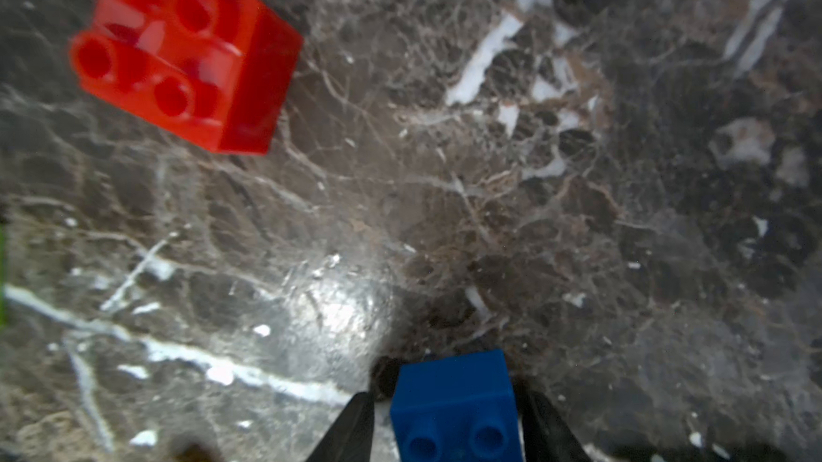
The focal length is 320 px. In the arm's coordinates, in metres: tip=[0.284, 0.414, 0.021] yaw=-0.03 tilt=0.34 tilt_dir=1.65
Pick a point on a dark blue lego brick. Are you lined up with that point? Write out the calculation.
Dark blue lego brick: pixel (454, 422)
Going straight down, the gripper lands at: (447, 405)
Error right in the picture: about 0.003 m
Error up in the picture: about 0.007 m, after correcting for the viewing angle (in raw pixels, the point is below the landing spot)
Picture right, in the arm's axes = (cos(yaw), sin(yaw)) = (cos(-0.03), sin(-0.03)) = (1.000, -0.030)
Picture up, in the arm's axes = (-sin(yaw), cos(yaw)) = (0.030, 1.000)
Move = error right * picture right + error up * picture up = 0.003 * (1.000, -0.030) + 0.007 * (0.030, 1.000) = (0.003, 0.007) m
Goal = tip + move = (0.284, 0.414) + (0.003, 0.007) = (0.287, 0.421) m
Length of the move = sqrt(0.003^2 + 0.007^2) = 0.008 m
Lined up (within 0.02 m)? 0.008 < 0.02, so yes
